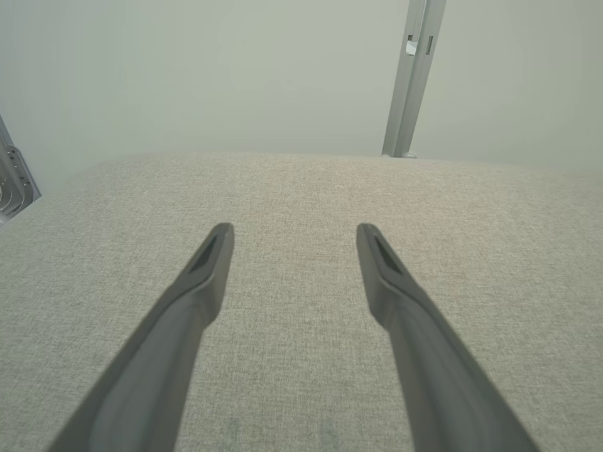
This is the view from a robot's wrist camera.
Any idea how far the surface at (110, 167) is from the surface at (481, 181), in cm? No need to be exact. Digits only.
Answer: 49
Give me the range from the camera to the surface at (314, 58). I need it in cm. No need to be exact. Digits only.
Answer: 63
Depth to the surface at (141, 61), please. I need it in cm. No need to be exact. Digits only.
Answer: 64
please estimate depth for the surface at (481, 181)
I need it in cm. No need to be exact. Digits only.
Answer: 38
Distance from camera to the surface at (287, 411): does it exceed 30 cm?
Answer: no
